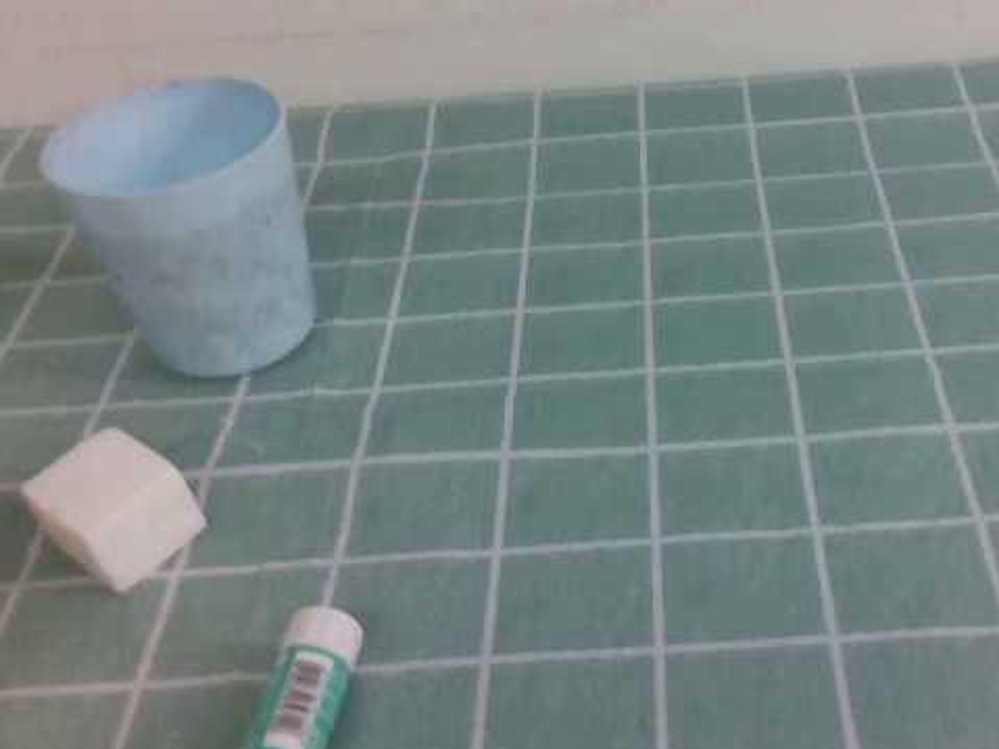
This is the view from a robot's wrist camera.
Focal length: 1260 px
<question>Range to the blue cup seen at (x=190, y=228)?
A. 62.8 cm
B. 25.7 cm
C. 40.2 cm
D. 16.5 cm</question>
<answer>C</answer>
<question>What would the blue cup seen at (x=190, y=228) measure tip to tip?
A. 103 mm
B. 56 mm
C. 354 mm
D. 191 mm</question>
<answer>A</answer>
